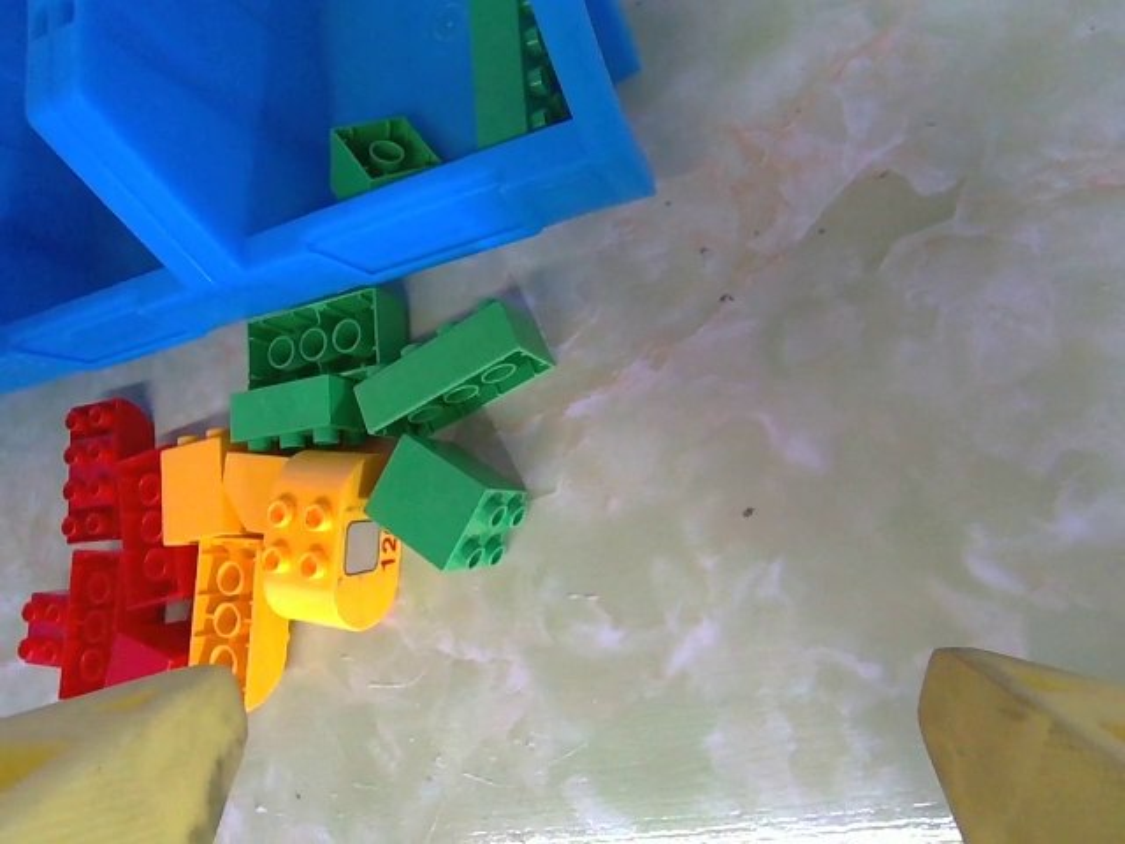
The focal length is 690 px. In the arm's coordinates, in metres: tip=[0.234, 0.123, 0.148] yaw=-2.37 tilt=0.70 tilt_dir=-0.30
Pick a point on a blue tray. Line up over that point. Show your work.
Blue tray: pixel (194, 109)
Where the gripper would land: (742, 598)
Offset right in the image ≈ -0.151 m
Offset up in the image ≈ 0.162 m
Image right, in the arm's axes = (cos(yaw), sin(yaw)) = (cos(-2.37), sin(-2.37)) = (-0.717, -0.697)
Image up, in the arm's axes = (-sin(yaw), cos(yaw)) = (0.697, -0.717)
Move = offset right × image right + offset up × image up = -0.151 × (-0.717, -0.697) + 0.162 × (0.697, -0.717) = (0.221, -0.011) m
New position = tip + move = (0.234, 0.123) + (0.221, -0.011) = (0.455, 0.112) m
Length of the move = √(0.221² + (-0.011)²) = 0.221 m
Already lined up (within 0.02 m)? 0.221 ≥ 0.02, so no
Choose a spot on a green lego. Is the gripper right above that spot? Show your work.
Green lego: pixel (440, 500)
Where the gripper would land: (742, 598)
Offset right in the image ≈ -0.090 m
Offset up in the image ≈ 0.034 m
Image right, in the arm's axes = (cos(yaw), sin(yaw)) = (cos(-2.37), sin(-2.37)) = (-0.717, -0.697)
Image up, in the arm's axes = (-sin(yaw), cos(yaw)) = (0.697, -0.717)
Move = offset right × image right + offset up × image up = -0.090 × (-0.717, -0.697) + 0.034 × (0.697, -0.717) = (0.088, 0.038) m
New position = tip + move = (0.234, 0.123) + (0.088, 0.038) = (0.322, 0.161) m
Length of the move = √(0.088² + 0.038²) = 0.096 m
Lined up (within 0.02 m)? 0.096 ≥ 0.02, so no
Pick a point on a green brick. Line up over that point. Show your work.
Green brick: pixel (310, 412)
Where the gripper would land: (742, 598)
Offset right in the image ≈ -0.144 m
Offset up in the image ≈ 0.069 m
Image right, in the arm's axes = (cos(yaw), sin(yaw)) = (cos(-2.37), sin(-2.37)) = (-0.717, -0.697)
Image up, in the arm's axes = (-sin(yaw), cos(yaw)) = (0.697, -0.717)
Move = offset right × image right + offset up × image up = -0.144 × (-0.717, -0.697) + 0.069 × (0.697, -0.717) = (0.151, 0.051) m
New position = tip + move = (0.234, 0.123) + (0.151, 0.051) = (0.385, 0.174) m
Length of the move = √(0.151² + 0.051²) = 0.159 m
Already lined up (within 0.02 m)? 0.159 ≥ 0.02, so no
